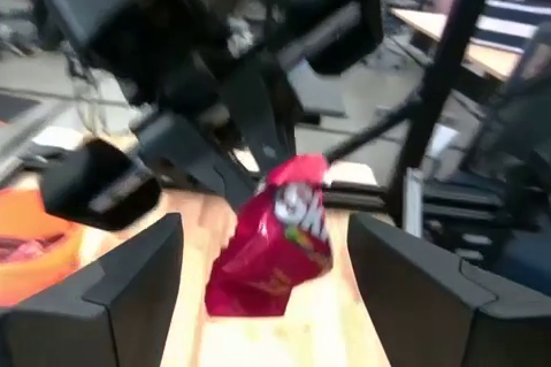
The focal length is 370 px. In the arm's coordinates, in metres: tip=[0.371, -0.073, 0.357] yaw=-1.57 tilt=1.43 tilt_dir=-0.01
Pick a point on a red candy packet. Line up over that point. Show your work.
Red candy packet: at (274, 257)
Where the gripper would land: (250, 316)
Offset right in the picture ~ 0.005 m
Offset up in the picture ~ 0.007 m
Picture right, in the arm's axes = (cos(yaw), sin(yaw)) = (cos(-1.57), sin(-1.57)) = (0.001, -1.000)
Picture up, in the arm's axes = (-sin(yaw), cos(yaw)) = (1.000, 0.001)
Move = offset right * picture right + offset up * picture up = 0.005 * (0.001, -1.000) + 0.007 * (1.000, 0.001) = (0.007, -0.005) m
New position = tip + move = (0.371, -0.073) + (0.007, -0.005) = (0.378, -0.078) m
Distance to move = sqrt(0.007**2 + (-0.005)**2) = 0.009 m
Already lined up (within 0.02 m)? 0.009 < 0.02, so yes
